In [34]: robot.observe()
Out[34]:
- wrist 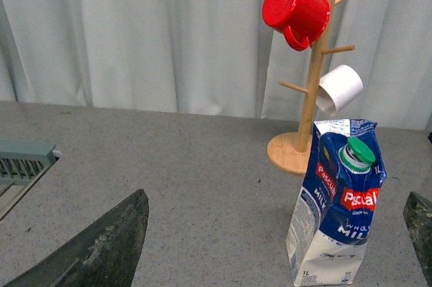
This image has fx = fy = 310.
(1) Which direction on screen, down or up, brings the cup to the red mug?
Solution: up
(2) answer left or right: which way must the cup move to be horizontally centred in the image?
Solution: left
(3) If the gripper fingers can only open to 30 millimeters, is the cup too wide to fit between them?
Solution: Yes
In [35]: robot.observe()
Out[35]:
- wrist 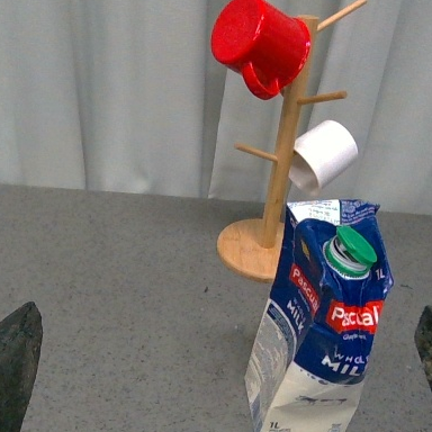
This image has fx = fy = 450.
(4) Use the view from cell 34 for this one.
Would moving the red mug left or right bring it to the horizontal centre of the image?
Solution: left
